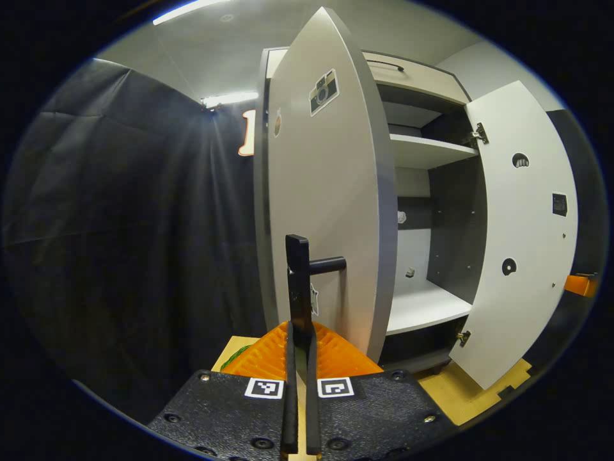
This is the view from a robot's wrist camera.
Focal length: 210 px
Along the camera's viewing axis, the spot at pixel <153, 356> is 0.44 m out.
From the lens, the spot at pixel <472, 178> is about 0.38 m away.
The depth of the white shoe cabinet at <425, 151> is 0.40 m.
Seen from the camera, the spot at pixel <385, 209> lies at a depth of 0.10 m.
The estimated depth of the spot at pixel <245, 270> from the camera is 1.05 m.
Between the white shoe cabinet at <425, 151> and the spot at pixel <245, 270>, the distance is 1.01 m.
